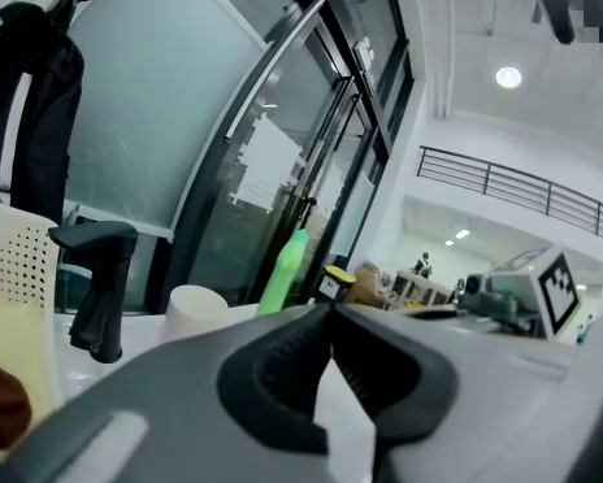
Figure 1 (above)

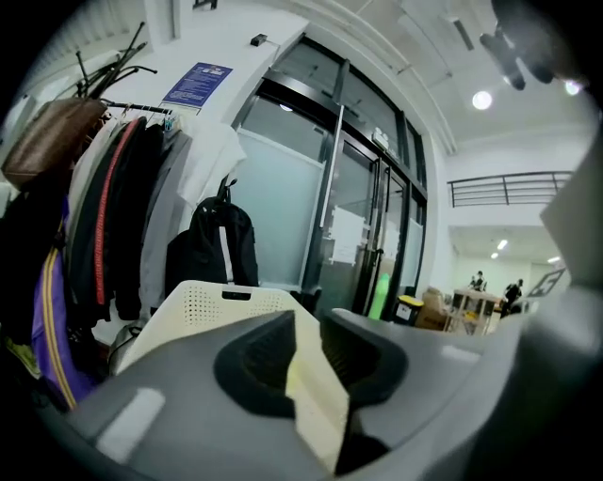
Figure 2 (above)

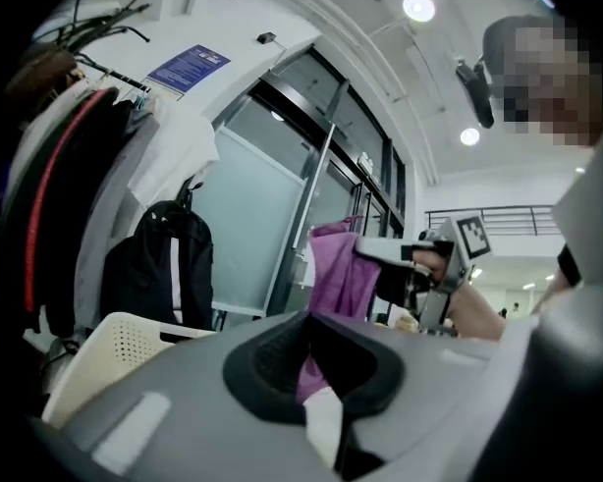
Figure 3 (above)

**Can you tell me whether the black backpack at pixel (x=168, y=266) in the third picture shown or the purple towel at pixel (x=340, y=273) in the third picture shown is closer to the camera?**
The purple towel is closest.

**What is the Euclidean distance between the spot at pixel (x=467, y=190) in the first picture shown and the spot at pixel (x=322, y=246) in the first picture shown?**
My estimate is 3.54 meters.

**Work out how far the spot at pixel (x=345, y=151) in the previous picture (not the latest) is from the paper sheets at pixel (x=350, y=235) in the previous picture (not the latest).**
That's roughly 0.98 meters.

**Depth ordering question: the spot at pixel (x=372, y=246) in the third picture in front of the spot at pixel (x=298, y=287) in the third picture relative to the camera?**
yes

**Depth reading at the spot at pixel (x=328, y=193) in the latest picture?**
Roughly 1.54 meters from the viewpoint.

